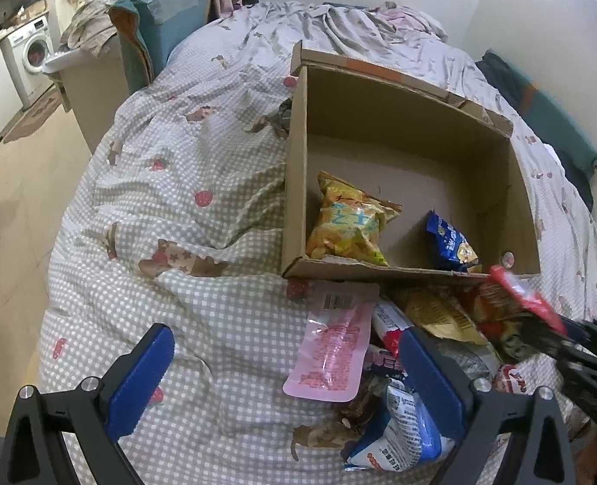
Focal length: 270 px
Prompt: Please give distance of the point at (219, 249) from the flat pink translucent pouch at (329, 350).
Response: about 14.3 cm

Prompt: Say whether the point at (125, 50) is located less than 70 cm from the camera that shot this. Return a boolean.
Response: true

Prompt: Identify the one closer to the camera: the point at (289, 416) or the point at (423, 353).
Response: the point at (423, 353)

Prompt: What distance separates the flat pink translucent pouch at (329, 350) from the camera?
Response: about 19.0 cm

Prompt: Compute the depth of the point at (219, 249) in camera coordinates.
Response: about 25.5 cm

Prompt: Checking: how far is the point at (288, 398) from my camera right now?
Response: about 18.6 cm

